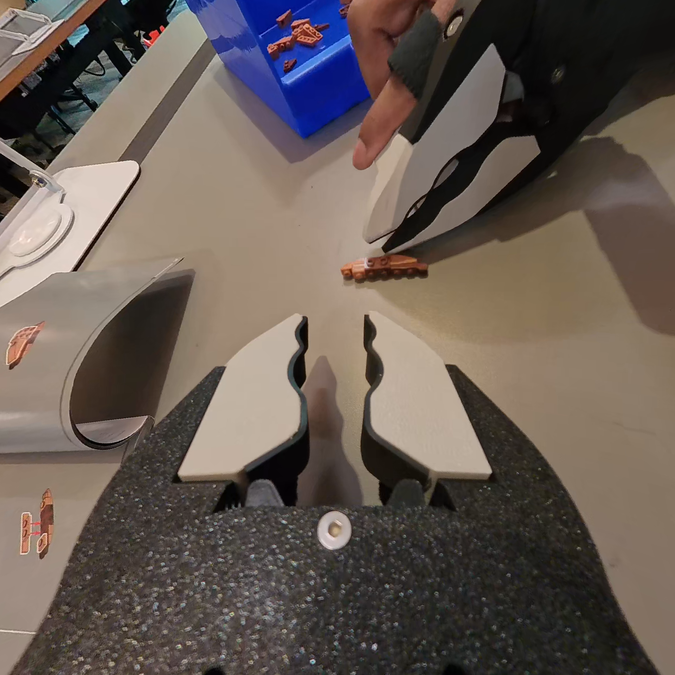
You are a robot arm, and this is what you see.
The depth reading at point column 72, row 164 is 37.9 centimeters.
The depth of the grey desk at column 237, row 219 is 24.4 centimeters.
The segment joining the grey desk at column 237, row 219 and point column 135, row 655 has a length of 25.9 centimeters.
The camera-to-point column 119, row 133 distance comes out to 38.1 centimeters.
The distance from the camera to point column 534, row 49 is 11.2 centimeters.
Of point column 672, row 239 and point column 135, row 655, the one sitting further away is point column 672, row 239.
